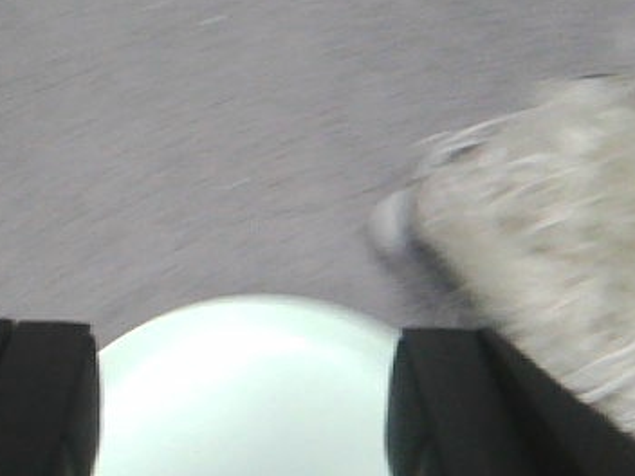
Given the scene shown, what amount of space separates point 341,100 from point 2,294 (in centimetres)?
19.7

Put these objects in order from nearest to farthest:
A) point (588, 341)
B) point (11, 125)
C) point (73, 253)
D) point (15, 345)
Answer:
point (15, 345) → point (588, 341) → point (73, 253) → point (11, 125)

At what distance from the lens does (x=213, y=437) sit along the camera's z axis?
1.170 feet

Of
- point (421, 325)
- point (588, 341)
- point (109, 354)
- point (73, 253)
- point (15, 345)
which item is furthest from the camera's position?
point (73, 253)

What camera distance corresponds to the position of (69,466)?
0.092 metres

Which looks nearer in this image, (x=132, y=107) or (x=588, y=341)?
(x=588, y=341)

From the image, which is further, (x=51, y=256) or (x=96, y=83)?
(x=96, y=83)

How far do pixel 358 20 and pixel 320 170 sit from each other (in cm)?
11.2

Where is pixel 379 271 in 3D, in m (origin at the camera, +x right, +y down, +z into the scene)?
(0.028, 0.015, 0.404)

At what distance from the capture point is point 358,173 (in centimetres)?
43.6

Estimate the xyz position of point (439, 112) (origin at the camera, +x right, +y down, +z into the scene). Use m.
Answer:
(0.063, -0.065, 0.459)

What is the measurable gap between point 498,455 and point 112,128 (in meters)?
0.391

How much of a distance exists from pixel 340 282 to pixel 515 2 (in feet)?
0.702

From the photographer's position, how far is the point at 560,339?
34.1 centimetres

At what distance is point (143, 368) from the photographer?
36.5 cm

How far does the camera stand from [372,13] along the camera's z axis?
1.654 ft

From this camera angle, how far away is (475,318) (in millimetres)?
390

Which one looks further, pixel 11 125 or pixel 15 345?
pixel 11 125

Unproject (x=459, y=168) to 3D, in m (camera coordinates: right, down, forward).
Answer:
(0.060, -0.030, 0.379)

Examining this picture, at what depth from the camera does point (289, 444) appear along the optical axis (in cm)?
35.6

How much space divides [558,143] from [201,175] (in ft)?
0.575

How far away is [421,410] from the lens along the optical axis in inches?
3.89

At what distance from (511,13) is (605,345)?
240 mm
